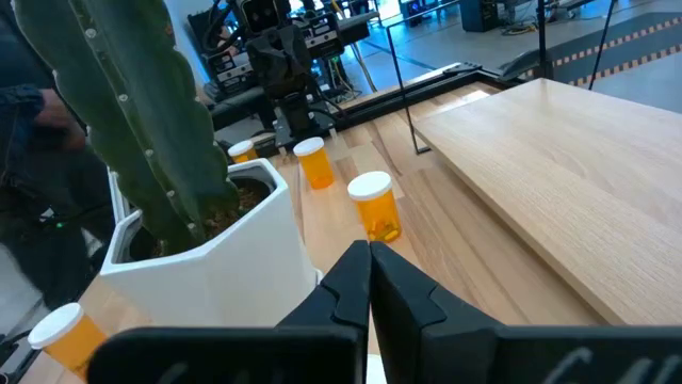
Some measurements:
My fingers vs the white pot at [232, 283]: how far apart, left to right? Tell me briefly.
0.076 meters left.

To center the gripper on the round white cap at [60, 321], go left or right? Tell me briefly.
left

How far is the white pot at [232, 283] from the tool's pointing line, up or down, in the wrist camera image? Tell me briefly.
Roughly 0.072 meters down.

Which direction, up or down in its own view, must the hand go to point right at the round white cap at [60, 321]? Answer in a sentence.
Shift down.

Teleop check — nudging the hand 0.3 meters forward, would it still be short of the round white cap at [60, 321]?
No.

